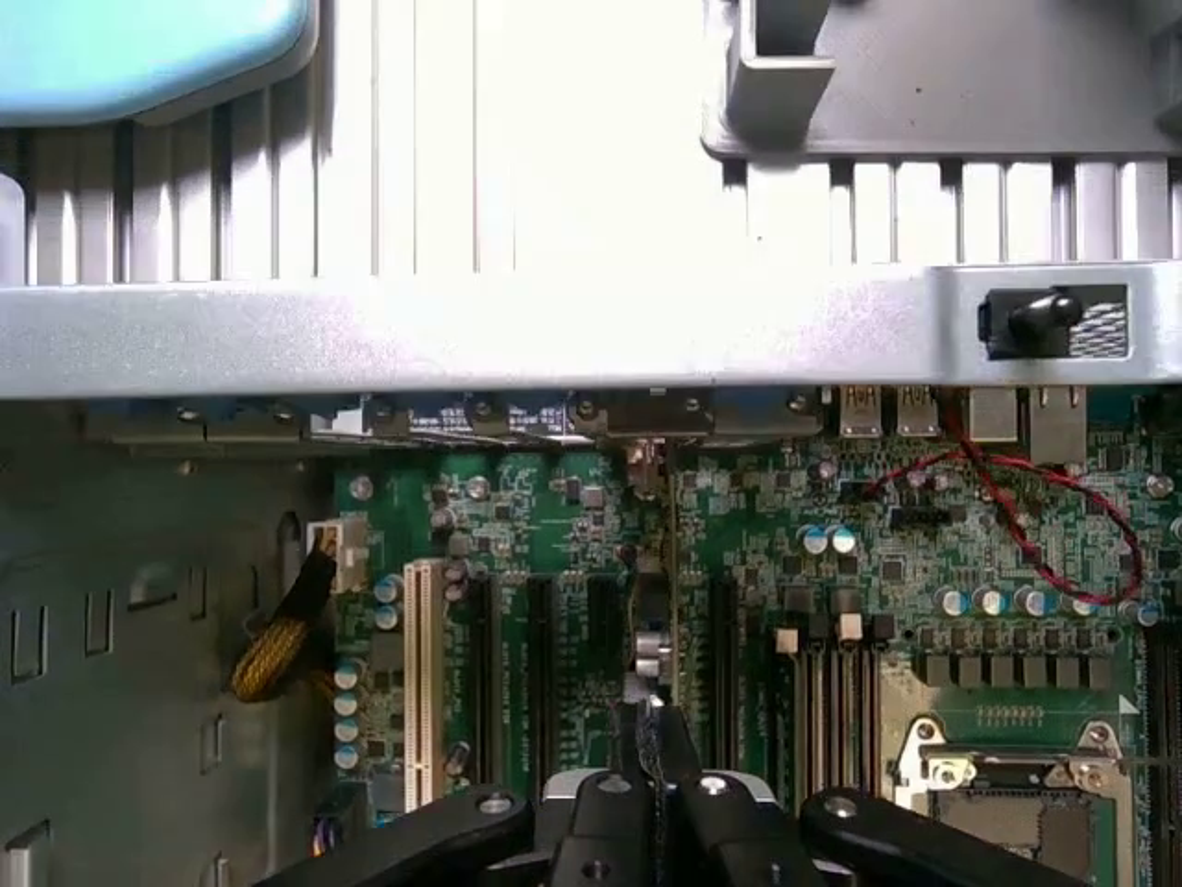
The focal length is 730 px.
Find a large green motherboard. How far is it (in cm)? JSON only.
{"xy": [876, 642], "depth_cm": 23.4}
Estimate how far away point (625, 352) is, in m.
0.100
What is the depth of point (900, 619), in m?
0.245
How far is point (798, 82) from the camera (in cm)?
23.4
